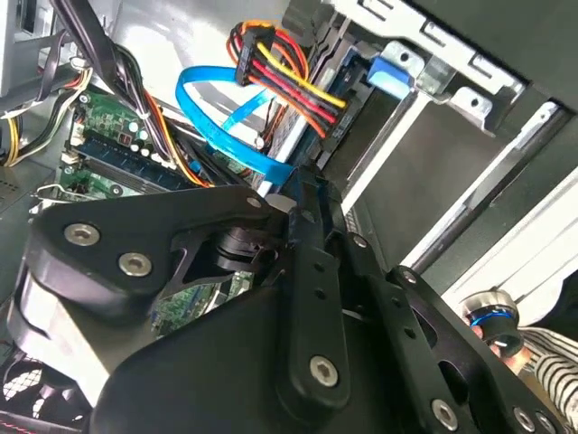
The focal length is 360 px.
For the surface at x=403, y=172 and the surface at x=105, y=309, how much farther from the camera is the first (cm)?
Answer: Approximately 19.6cm
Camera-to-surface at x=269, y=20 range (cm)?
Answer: Approximately 27.1cm
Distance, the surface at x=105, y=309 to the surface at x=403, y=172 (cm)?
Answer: Approximately 23.5cm
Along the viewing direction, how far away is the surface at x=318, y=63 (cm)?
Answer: Approximately 19.3cm
